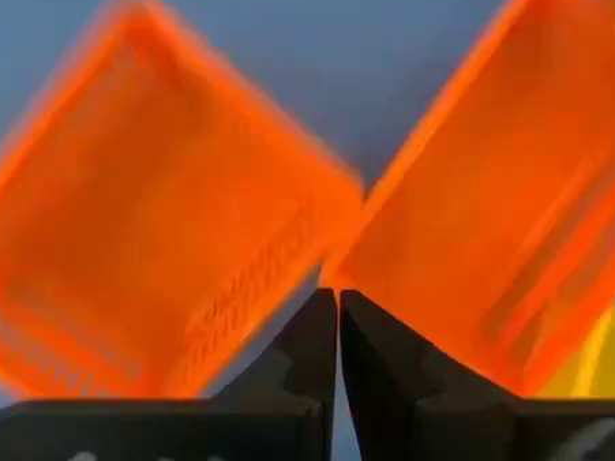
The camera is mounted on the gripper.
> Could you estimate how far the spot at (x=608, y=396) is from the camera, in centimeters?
26.9 cm.
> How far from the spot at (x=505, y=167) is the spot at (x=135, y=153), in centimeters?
18.3 cm.
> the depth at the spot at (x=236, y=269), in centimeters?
22.2 cm.
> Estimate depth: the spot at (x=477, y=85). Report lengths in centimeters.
21.5 cm.
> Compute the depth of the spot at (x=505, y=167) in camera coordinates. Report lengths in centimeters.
22.6 cm.
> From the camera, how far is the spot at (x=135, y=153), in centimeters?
20.6 cm.
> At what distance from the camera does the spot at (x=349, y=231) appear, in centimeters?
17.6 cm.
